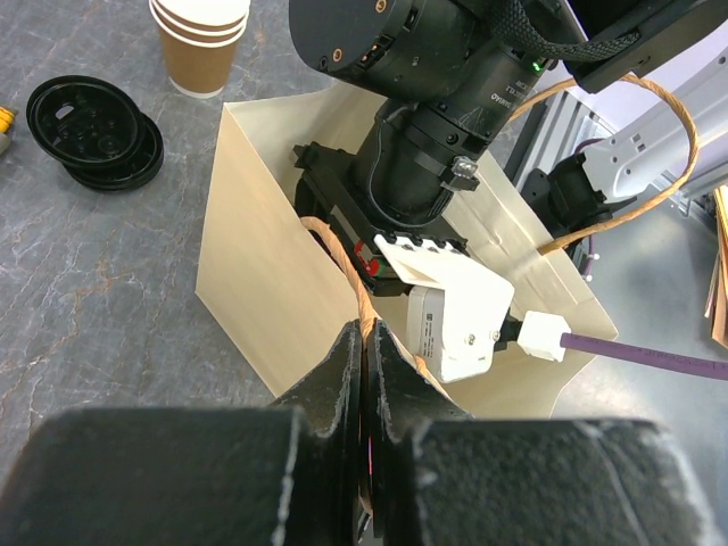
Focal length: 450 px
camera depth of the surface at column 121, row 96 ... 416mm
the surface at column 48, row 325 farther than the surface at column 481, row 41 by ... 198mm
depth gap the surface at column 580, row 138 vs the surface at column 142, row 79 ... 250mm
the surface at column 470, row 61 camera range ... 182mm
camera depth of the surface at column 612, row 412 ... 565mm
